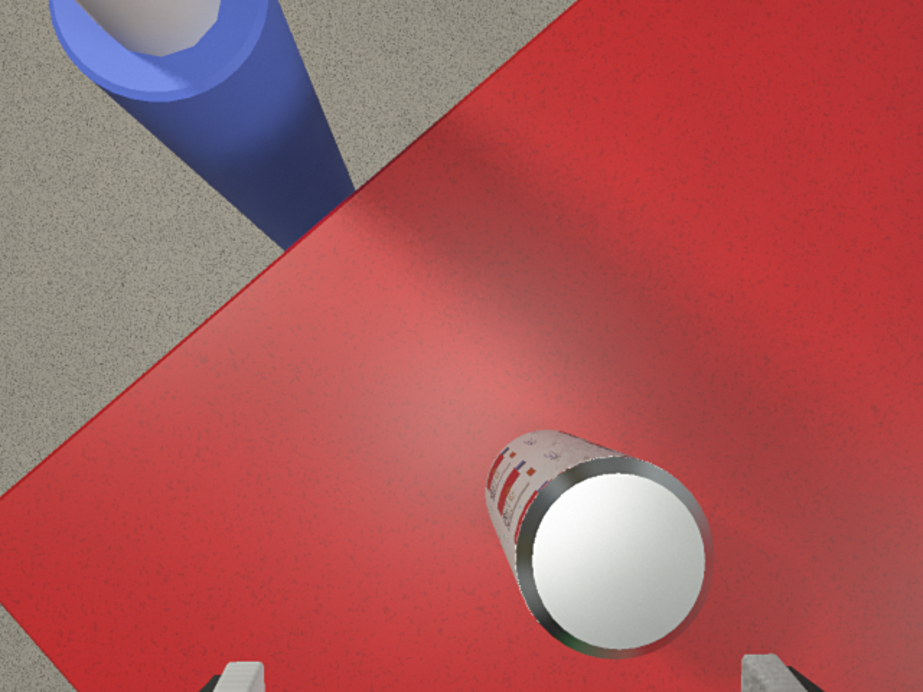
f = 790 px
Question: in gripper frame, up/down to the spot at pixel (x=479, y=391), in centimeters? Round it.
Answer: 1 up

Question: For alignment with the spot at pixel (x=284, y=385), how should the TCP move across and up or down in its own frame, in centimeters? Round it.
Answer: 8 left, 1 up

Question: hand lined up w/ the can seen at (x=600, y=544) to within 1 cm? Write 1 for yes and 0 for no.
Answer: 0

